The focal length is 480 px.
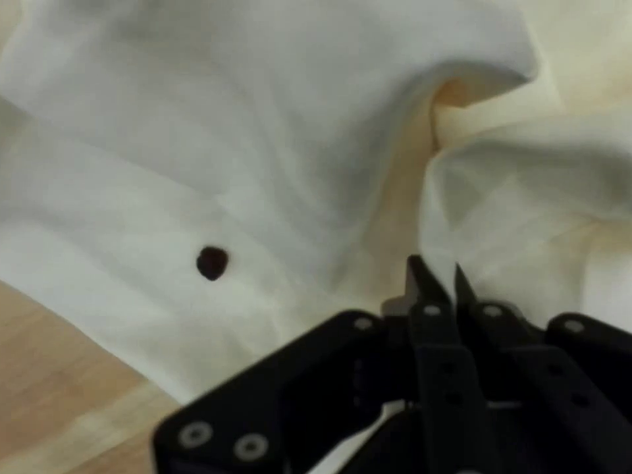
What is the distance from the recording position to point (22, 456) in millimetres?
259

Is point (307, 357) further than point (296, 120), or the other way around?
point (296, 120)

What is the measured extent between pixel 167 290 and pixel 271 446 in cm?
14.0

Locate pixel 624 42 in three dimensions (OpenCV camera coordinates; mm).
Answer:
(113, -72, 170)

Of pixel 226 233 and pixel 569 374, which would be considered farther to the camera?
pixel 226 233

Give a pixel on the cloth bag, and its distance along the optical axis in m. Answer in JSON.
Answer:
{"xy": [282, 151], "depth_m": 0.181}

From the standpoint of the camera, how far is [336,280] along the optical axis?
0.21 meters

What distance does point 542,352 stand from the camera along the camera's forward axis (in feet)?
0.32

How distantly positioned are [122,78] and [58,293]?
96 mm

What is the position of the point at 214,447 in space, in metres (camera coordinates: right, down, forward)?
(-0.017, 0.035, 0.082)

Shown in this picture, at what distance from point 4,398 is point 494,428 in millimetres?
243

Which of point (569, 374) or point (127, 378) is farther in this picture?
point (127, 378)

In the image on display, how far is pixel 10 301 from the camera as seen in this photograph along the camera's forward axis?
0.21 meters

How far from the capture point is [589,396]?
0.09m

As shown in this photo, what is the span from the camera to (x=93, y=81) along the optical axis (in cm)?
16.9

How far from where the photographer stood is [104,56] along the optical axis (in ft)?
0.54

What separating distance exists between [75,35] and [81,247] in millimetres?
82

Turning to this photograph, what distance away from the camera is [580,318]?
117 mm
